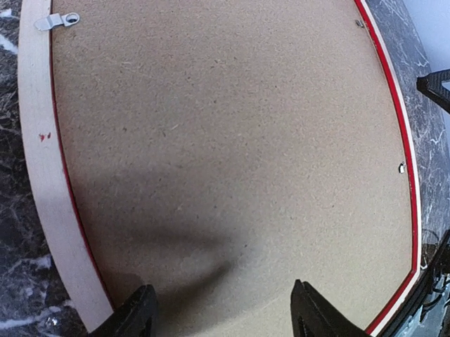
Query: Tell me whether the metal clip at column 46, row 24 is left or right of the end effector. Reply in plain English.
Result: For alignment with the metal clip at column 46, row 24, the direction of travel is left.
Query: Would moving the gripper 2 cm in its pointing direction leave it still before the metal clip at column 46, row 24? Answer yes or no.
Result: yes
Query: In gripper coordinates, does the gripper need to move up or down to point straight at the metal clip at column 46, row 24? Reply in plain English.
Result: For pointing at the metal clip at column 46, row 24, the required vertical shift in the gripper frame is up.
